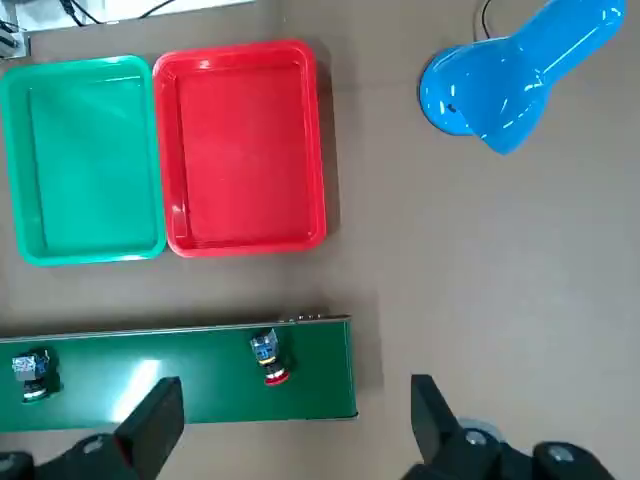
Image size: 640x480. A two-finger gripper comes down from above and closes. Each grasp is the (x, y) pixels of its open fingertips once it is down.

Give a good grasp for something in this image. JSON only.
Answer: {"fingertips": [[248, 361], [294, 348]]}

